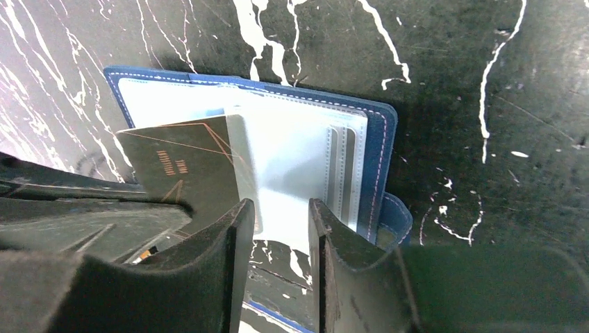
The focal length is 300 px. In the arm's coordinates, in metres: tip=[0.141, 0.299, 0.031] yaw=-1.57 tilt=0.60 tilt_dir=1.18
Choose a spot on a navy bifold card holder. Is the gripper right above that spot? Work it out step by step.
Navy bifold card holder: pixel (321, 130)
Where the gripper would land: (286, 197)
Offset right in the picture ≈ 0.015 m
Offset up in the picture ≈ 0.041 m
Picture right, in the arm's axes = (cos(yaw), sin(yaw)) = (cos(-1.57), sin(-1.57)) = (0.001, -1.000)
Picture up, in the arm's axes = (-sin(yaw), cos(yaw)) = (1.000, 0.001)
Move = offset right × picture right + offset up × picture up = 0.015 × (0.001, -1.000) + 0.041 × (1.000, 0.001) = (0.041, -0.015) m
Target = tip + move = (0.141, 0.299) + (0.041, -0.015) = (0.182, 0.284) m
Length of the move = √(0.041² + (-0.015)²) = 0.044 m
Lined up (within 0.02 m)? 0.044 ≥ 0.02, so no
